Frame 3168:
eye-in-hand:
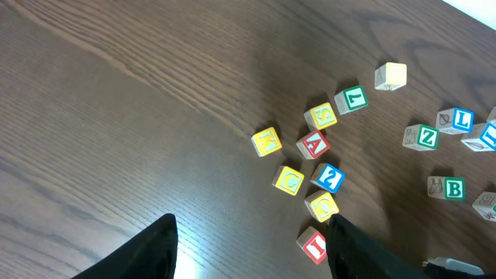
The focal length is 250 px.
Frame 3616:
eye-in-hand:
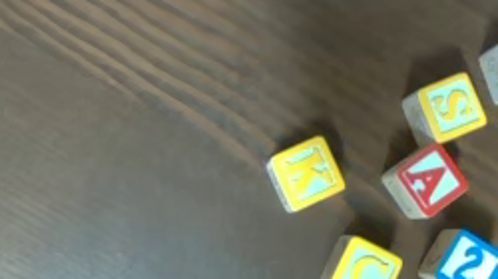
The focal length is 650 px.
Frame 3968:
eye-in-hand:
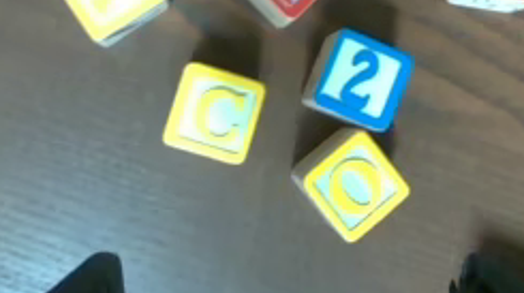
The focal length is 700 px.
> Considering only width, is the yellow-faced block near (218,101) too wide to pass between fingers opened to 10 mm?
Yes
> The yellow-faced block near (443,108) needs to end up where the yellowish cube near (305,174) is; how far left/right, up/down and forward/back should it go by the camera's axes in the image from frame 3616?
72 mm to the left / 34 mm down / 9 mm back
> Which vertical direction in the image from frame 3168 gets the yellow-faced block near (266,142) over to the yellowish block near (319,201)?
Down
